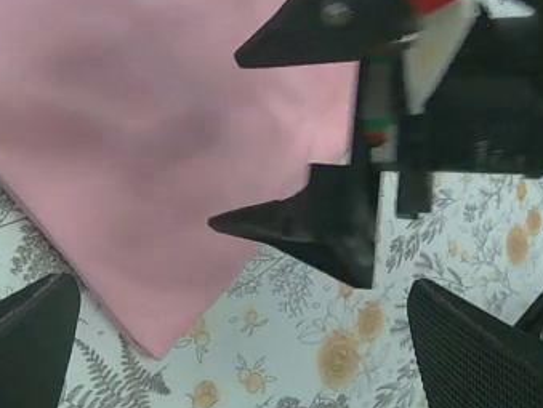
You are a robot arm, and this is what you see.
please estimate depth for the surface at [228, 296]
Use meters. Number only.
0.389

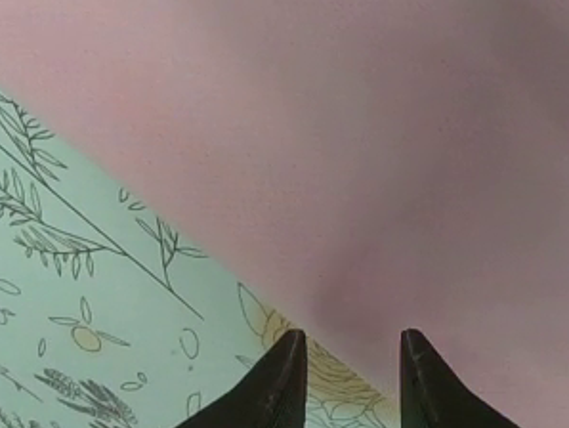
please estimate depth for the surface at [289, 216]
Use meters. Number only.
0.162

